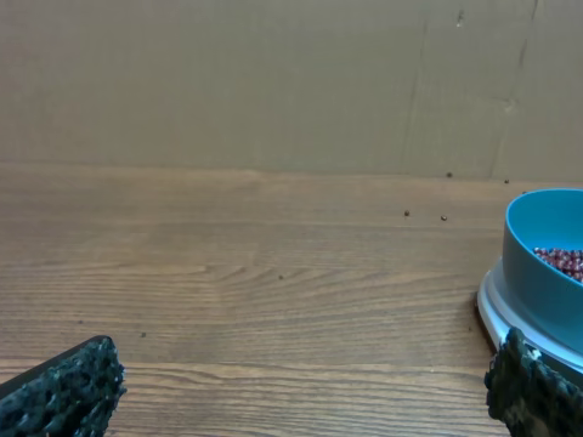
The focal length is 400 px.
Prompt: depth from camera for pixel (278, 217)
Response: Somewhere near 49.1 cm.

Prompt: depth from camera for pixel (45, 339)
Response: Somewhere near 32.2 cm.

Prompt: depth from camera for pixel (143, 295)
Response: Somewhere near 36.6 cm.

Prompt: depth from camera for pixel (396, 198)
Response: Somewhere near 54.2 cm.

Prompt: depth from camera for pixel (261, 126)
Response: Somewhere near 59.7 cm.

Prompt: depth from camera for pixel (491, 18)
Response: Somewhere near 51.0 cm.

